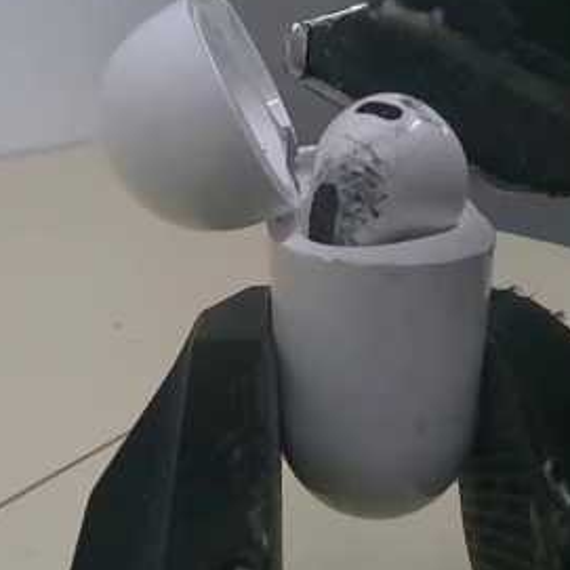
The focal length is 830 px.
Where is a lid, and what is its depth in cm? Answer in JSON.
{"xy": [198, 135], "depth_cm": 6.6}
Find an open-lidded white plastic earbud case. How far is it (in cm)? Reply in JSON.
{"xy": [375, 320], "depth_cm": 6.7}
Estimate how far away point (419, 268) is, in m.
0.066
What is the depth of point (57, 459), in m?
0.292
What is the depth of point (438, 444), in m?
0.074
